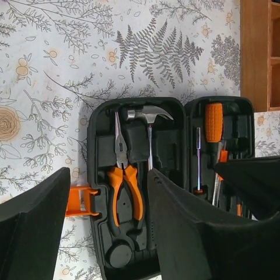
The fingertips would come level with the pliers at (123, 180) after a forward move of 7.4 centimetres.
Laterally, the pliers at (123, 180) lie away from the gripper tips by 1.8 centimetres right.
